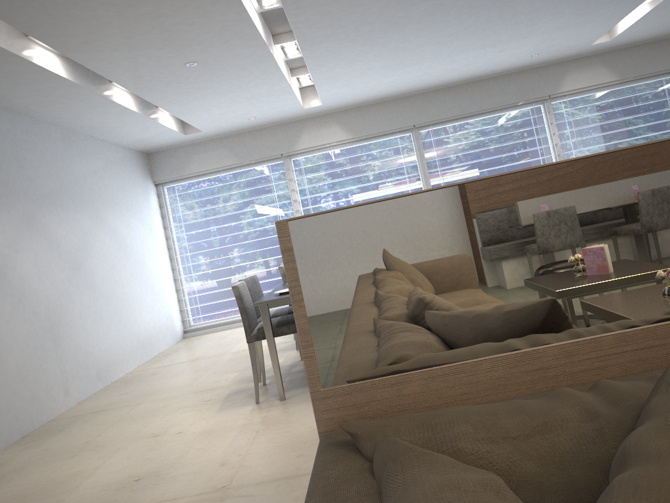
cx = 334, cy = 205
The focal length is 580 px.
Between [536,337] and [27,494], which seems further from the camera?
[27,494]

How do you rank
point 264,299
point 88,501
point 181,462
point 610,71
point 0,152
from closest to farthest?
point 88,501
point 181,462
point 264,299
point 0,152
point 610,71

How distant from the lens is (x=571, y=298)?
1.05 meters

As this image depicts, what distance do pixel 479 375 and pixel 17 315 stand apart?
4.23 metres

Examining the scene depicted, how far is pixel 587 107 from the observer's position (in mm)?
7561

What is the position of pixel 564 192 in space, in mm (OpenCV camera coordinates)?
(419, -24, 1054)

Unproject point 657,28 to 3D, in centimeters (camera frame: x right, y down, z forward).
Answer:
(375, -206, 671)

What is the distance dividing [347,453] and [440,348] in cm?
27

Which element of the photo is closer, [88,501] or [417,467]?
[417,467]

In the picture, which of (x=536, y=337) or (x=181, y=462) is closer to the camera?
(x=536, y=337)

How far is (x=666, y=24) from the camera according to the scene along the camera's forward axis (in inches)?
260

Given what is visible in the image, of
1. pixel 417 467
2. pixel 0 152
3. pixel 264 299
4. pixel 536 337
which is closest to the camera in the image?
pixel 417 467

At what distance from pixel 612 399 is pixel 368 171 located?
6927mm

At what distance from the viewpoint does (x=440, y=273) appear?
1.06 m

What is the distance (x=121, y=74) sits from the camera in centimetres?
451

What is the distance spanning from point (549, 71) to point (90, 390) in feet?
21.0

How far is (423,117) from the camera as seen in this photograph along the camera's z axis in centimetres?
752

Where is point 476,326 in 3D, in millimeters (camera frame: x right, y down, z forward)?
(259, 220, 1057)

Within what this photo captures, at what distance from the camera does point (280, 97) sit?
20.4 ft

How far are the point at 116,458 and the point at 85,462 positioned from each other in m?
0.20

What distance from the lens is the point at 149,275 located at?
6.94 metres

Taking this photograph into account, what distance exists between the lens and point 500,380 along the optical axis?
1049 millimetres

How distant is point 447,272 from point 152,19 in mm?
3169
